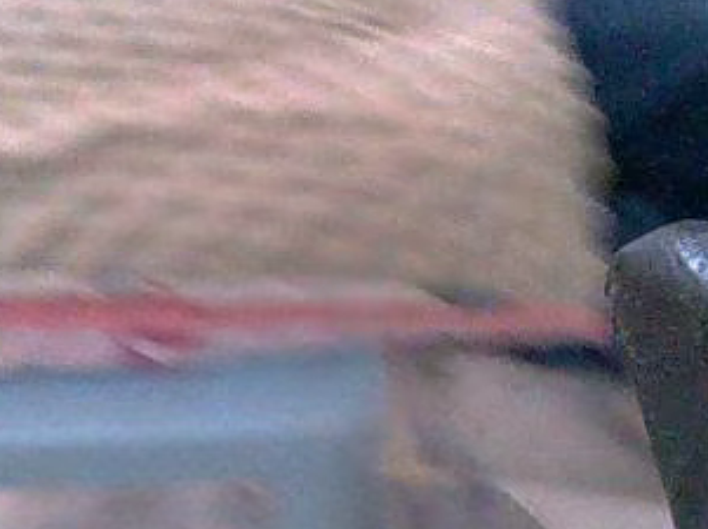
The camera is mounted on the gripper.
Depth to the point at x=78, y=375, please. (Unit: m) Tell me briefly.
Looks like 0.405 m.
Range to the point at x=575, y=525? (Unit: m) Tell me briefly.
I'd say 0.791 m.
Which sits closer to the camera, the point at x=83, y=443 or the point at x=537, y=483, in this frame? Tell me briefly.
The point at x=83, y=443 is nearer the lens.
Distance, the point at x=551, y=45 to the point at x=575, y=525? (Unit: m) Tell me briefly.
Estimated: 0.487 m.
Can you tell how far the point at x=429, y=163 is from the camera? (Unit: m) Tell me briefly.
0.362 m or so.
